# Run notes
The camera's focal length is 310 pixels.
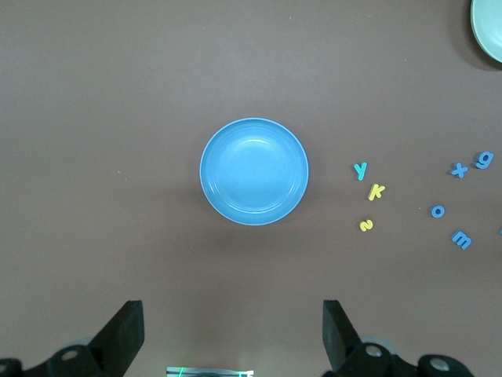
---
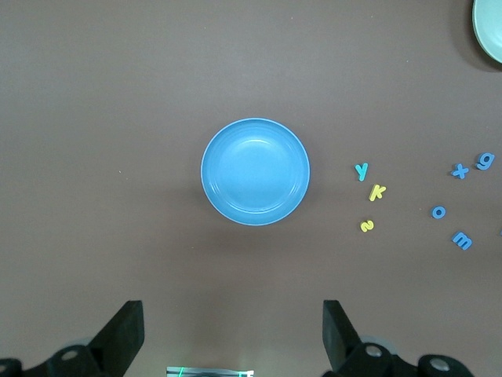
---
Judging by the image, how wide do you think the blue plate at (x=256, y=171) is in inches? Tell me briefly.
Just about 7.8 inches.

